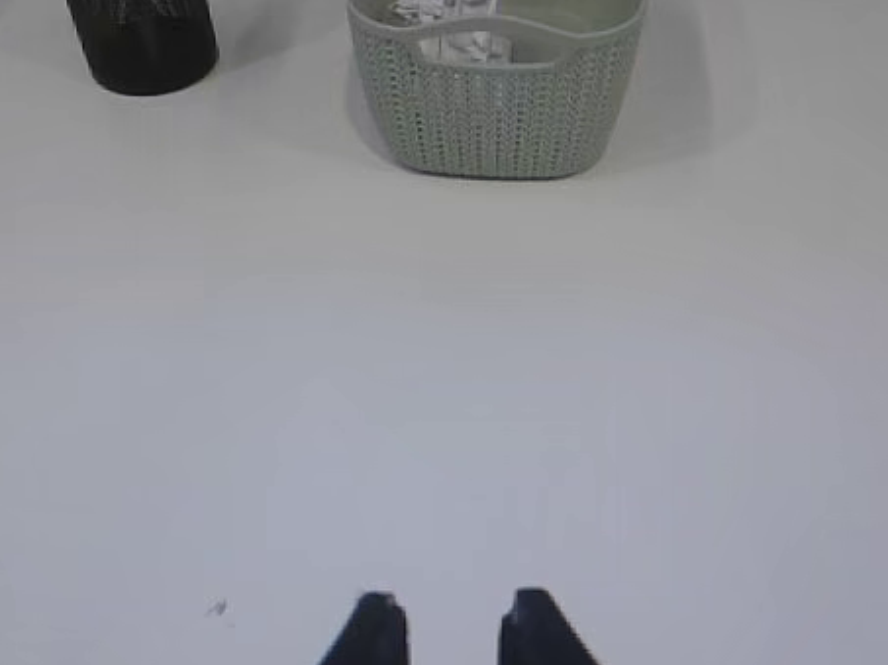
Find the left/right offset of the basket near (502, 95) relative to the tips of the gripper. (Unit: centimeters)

Right: 3.4 centimeters

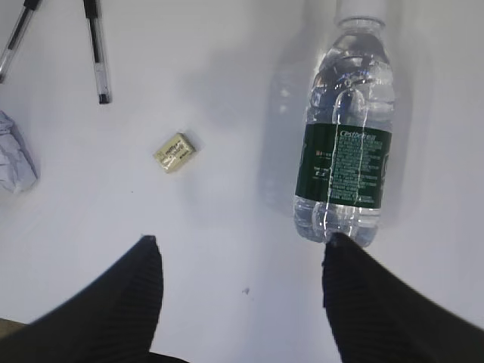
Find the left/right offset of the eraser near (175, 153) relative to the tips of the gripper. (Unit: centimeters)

Left: 5.3 centimeters

